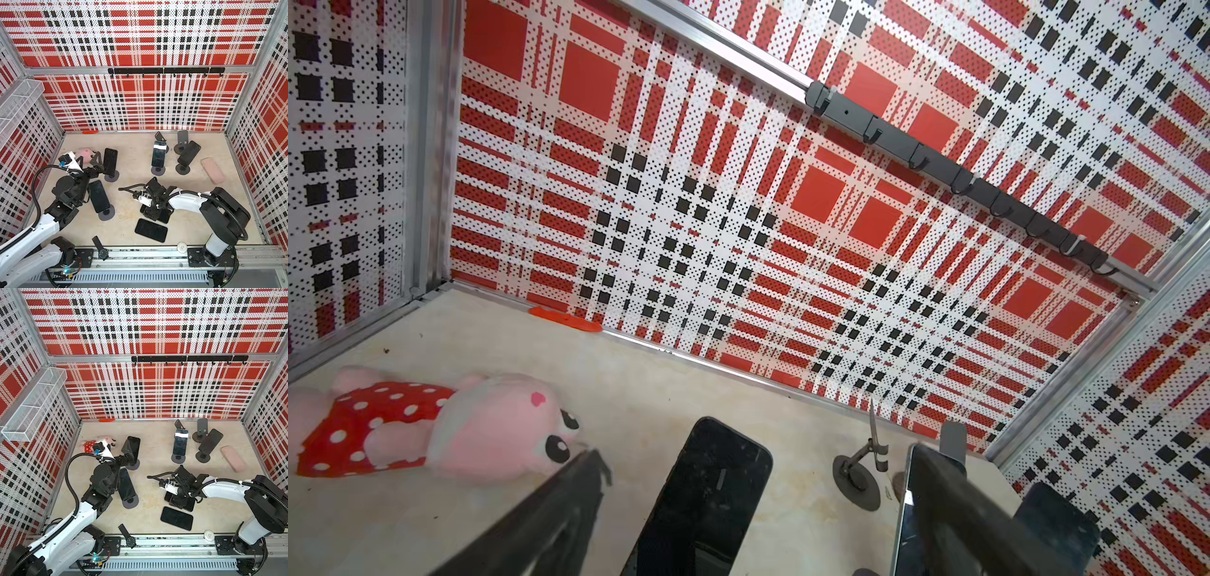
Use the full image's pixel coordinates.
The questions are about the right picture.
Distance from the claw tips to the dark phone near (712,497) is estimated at 19.0 centimetres.
